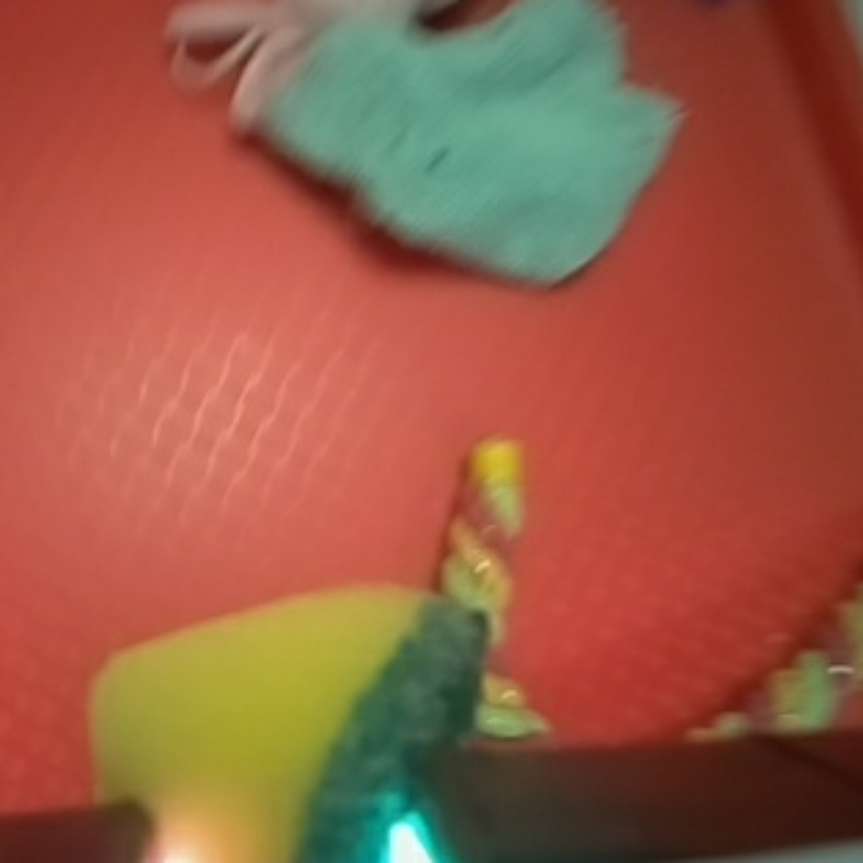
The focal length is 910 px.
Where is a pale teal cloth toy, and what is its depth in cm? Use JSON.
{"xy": [496, 144], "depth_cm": 22.5}
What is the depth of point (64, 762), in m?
0.237
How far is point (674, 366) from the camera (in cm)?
25.8
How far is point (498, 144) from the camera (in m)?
0.225
